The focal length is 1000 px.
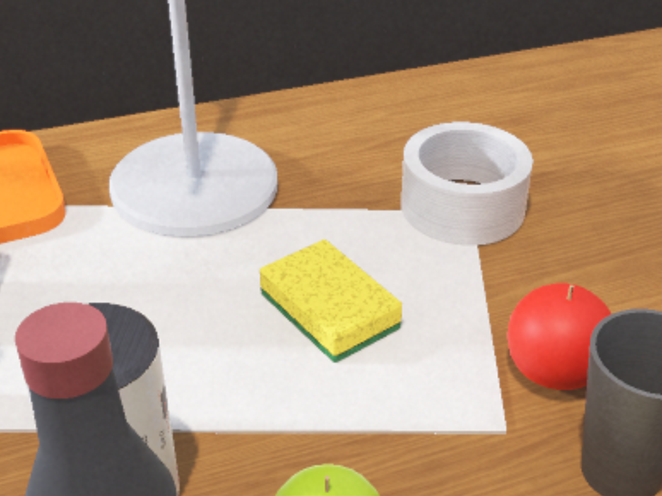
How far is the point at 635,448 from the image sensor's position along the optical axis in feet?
1.74

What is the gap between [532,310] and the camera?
2.009 ft

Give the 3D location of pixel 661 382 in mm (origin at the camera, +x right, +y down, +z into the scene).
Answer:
(190, 77, 568)

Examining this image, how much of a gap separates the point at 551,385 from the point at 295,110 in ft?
1.30

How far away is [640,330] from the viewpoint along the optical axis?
21.93 inches

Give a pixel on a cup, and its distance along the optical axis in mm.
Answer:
(633,418), 516 mm

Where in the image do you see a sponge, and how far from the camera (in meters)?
(331, 300), 0.665 meters

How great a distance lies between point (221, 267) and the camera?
729 millimetres

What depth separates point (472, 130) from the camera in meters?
0.79

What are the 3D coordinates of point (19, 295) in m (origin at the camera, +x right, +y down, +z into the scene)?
(-0.214, 0.032, 0.705)

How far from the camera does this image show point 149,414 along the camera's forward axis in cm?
50.5

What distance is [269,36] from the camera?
1077 mm

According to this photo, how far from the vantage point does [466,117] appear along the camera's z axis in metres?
0.90
